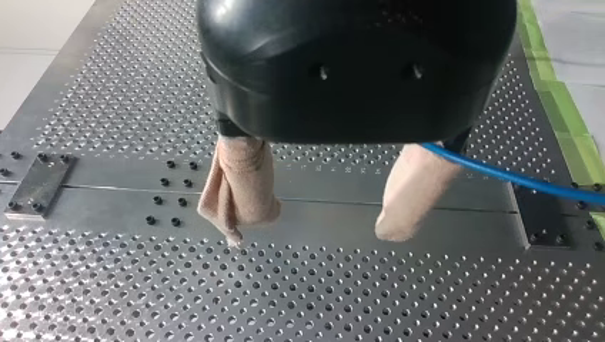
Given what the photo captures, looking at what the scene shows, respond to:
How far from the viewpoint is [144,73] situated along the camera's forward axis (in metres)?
0.712

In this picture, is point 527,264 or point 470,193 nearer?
point 527,264

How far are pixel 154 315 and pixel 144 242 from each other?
0.301ft

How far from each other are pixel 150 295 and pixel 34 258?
14.9 centimetres

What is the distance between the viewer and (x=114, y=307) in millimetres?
460

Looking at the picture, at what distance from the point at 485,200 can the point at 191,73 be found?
49.0 cm

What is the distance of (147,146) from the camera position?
24.00 inches

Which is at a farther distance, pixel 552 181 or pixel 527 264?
pixel 552 181

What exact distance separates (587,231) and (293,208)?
35.7 cm

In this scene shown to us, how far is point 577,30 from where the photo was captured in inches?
31.80

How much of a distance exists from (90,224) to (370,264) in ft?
1.107

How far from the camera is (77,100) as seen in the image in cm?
66.7

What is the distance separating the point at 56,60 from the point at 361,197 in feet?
1.856

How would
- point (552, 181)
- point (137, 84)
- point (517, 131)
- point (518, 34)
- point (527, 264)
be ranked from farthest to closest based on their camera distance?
point (518, 34), point (137, 84), point (517, 131), point (552, 181), point (527, 264)

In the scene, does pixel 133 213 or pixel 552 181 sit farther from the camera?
pixel 552 181

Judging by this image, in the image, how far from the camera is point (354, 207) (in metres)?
0.546

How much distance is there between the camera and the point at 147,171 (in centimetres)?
57.9

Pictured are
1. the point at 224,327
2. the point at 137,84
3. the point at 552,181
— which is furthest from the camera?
the point at 137,84

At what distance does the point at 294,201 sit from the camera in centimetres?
55.1

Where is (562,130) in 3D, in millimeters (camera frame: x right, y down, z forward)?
(373, -79, 636)

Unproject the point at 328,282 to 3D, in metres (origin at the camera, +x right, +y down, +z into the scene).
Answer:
(0.024, 0.109, 0.480)

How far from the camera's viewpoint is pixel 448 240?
51.8 centimetres

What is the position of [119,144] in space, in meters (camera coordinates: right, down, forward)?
(-0.264, -0.056, 0.610)
